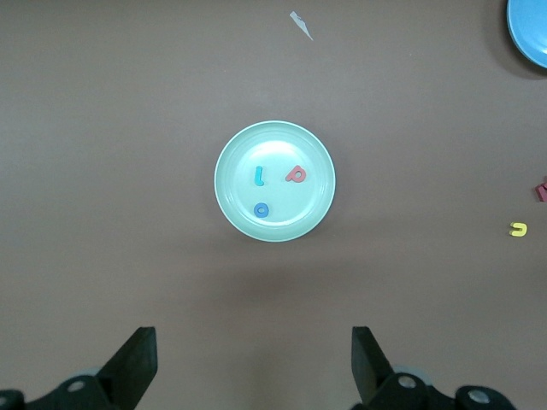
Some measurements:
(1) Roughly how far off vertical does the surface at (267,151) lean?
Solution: 88 degrees.
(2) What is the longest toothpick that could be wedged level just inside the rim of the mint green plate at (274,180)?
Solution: 185 mm.
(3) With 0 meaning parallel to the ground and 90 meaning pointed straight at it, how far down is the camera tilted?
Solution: 82 degrees.
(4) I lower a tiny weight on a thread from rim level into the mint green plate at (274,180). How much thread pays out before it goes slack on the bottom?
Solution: 19 mm.
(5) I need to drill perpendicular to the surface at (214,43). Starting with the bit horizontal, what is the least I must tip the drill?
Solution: 90 degrees.
